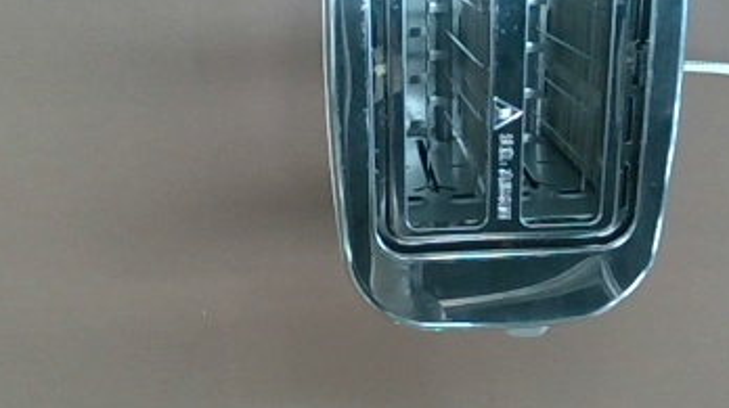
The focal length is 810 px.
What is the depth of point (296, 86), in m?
0.53
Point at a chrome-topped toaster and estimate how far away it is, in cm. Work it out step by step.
Pixel: (512, 34)
Edge pixels: (325, 42), (681, 42)
Size in pixels = 681 - 325 = 356 px
True size ≈ 15.3 cm
Depth = focal length · true size / size in pixels = 810 · 15.3 / 356 = 34.8 cm
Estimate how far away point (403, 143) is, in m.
0.36
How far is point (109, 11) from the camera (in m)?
0.51
